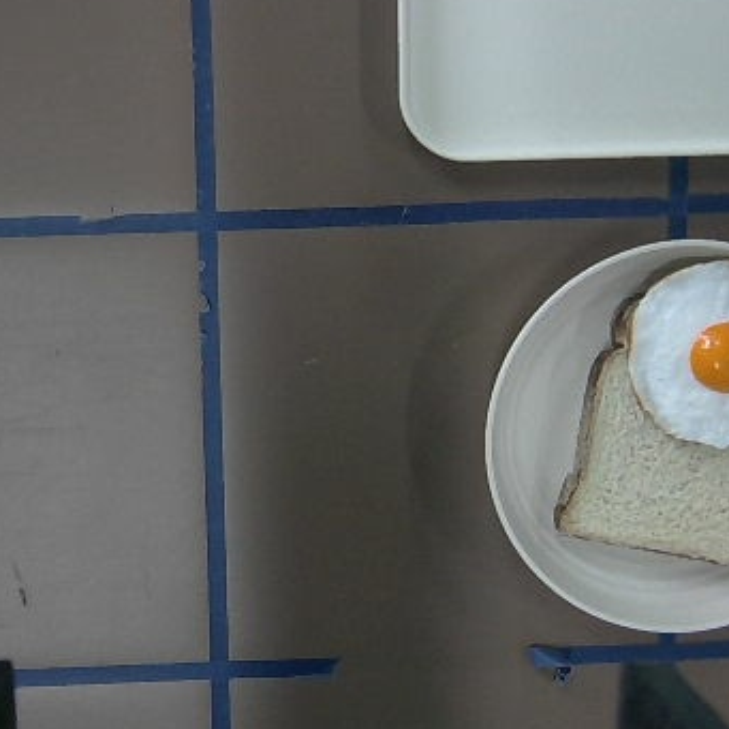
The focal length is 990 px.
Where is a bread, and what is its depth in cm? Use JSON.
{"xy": [646, 488], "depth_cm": 50.5}
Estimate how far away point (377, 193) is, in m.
0.507
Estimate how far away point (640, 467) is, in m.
0.504
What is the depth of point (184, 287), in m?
0.511
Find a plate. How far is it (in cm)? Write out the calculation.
Location: (633, 588)
Edges: (683, 242), (683, 631)
Size in pixels = 631 − 242 = 389 px
Physical size ≈ 20.0 cm
Depth = focal length × physical size ÷ size in pixels = 990 × 20.0 ÷ 389 = 50.9 cm
